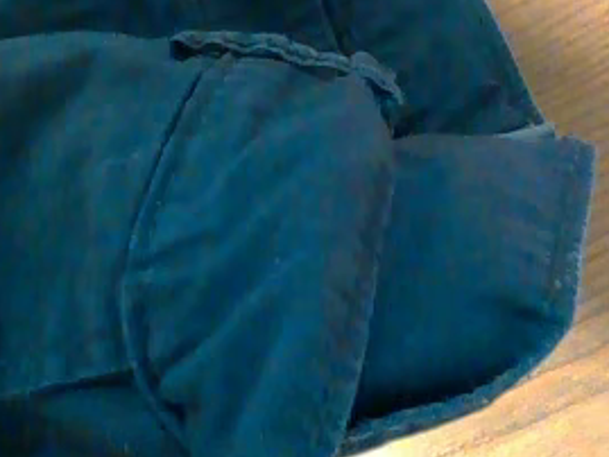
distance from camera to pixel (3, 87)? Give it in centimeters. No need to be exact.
roughly 21 centimeters
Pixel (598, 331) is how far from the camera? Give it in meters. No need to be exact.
roughly 0.24 meters
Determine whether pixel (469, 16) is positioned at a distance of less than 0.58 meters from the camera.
yes
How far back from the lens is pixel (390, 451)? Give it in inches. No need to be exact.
roughly 9 inches
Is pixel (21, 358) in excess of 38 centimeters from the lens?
no
